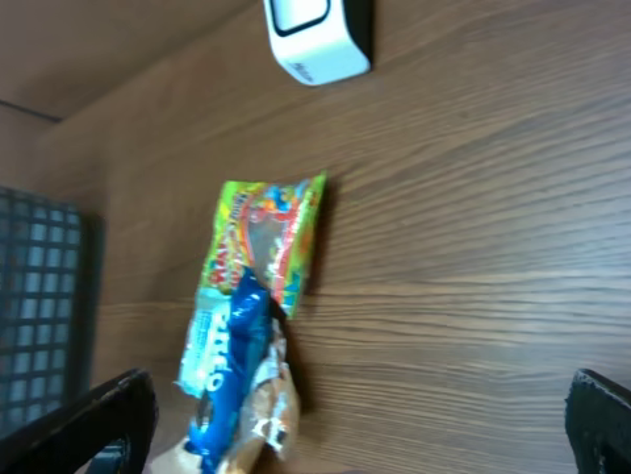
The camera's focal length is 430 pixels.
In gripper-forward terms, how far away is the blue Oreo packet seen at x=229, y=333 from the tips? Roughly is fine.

roughly 26 cm

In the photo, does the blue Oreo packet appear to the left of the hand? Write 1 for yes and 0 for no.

1

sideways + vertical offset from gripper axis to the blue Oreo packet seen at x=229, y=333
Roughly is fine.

13 cm to the left, 18 cm down

